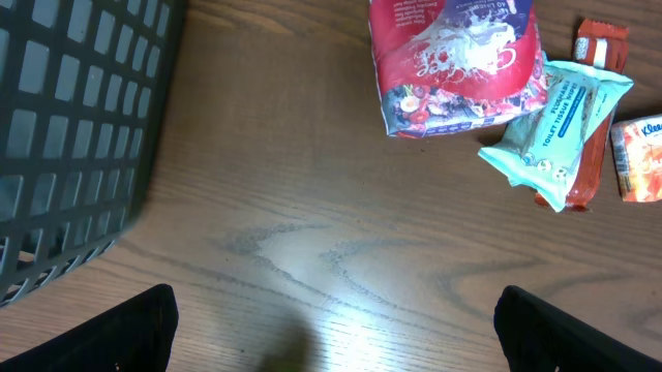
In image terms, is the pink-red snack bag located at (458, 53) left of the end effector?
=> Nope
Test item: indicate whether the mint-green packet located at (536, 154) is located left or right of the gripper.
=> Right
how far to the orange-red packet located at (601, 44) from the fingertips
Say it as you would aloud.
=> Three hundred fifty-four millimetres
